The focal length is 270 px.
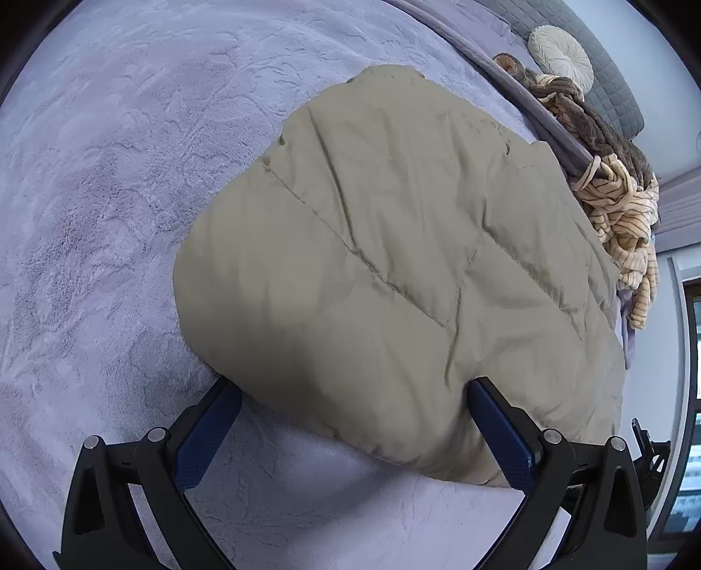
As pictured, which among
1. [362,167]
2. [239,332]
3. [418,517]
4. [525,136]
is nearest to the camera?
[239,332]

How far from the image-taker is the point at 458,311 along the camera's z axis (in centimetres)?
11.6

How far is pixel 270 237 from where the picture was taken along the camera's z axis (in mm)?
87

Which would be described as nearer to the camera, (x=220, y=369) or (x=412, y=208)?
(x=220, y=369)

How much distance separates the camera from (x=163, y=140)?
99 millimetres

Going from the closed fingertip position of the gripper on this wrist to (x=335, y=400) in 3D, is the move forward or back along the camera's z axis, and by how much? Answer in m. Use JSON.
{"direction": "back", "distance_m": 0.043}

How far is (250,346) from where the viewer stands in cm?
8.5

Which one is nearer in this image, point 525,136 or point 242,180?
point 242,180

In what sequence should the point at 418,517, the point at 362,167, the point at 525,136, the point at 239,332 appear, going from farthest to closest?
the point at 525,136, the point at 418,517, the point at 362,167, the point at 239,332

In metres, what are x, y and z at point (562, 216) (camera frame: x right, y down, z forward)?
(0.151, -0.060, 0.145)

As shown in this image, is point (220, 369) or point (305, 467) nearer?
point (220, 369)

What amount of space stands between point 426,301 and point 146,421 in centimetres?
13.9

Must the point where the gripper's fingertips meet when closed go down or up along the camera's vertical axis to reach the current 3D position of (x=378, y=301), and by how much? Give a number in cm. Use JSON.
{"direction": "up", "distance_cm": 3.4}

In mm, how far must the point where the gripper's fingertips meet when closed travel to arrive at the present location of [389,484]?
85

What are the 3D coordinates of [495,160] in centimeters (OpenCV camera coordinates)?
(8.2, -8.0, 12.5)

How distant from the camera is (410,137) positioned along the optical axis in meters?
0.12

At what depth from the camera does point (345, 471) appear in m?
0.13

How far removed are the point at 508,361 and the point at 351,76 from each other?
0.23 m

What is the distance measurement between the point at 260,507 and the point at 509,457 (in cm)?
12.0

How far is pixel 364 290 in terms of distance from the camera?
0.10m

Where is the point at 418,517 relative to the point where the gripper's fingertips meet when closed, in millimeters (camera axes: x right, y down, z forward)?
(47, 120, 12)

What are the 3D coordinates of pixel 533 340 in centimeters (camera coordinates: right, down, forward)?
(9.5, 2.1, 11.9)

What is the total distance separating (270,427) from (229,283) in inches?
2.99

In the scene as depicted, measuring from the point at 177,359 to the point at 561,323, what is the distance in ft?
0.67

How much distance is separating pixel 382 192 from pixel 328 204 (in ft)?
0.09

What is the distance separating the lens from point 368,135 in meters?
0.11

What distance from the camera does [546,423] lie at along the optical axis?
11.5cm
